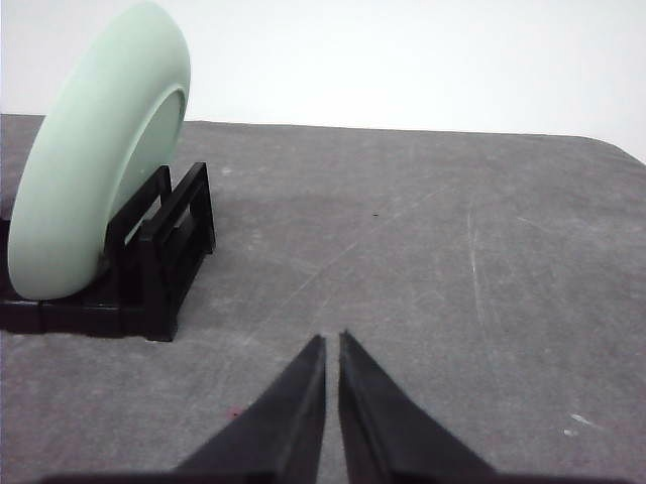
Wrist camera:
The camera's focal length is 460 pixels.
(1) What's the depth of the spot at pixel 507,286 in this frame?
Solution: about 36.7 cm
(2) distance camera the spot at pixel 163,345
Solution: about 29.6 cm
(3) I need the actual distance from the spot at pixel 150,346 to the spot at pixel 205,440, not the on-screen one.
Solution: about 8.4 cm
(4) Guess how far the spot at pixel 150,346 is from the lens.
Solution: about 29.5 cm
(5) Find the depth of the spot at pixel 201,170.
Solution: about 35.2 cm
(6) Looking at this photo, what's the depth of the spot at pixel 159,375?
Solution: about 27.5 cm
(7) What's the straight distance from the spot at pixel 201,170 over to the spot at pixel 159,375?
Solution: about 15.5 cm
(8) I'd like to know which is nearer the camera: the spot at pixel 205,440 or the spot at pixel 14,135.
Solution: the spot at pixel 205,440
